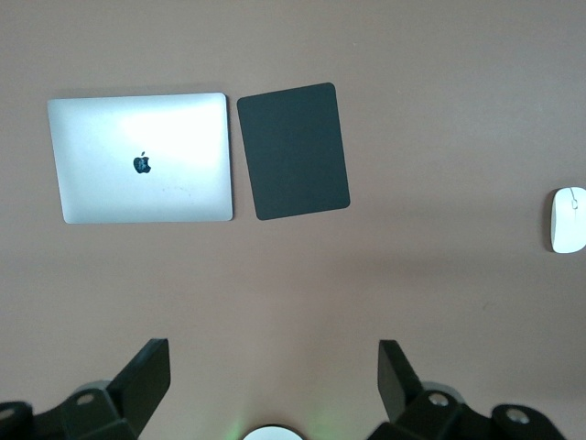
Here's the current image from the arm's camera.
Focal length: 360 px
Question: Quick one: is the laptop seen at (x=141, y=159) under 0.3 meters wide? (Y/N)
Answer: Y

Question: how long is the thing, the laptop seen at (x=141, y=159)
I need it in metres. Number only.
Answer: 0.304

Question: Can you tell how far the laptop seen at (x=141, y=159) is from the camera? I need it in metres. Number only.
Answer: 0.601

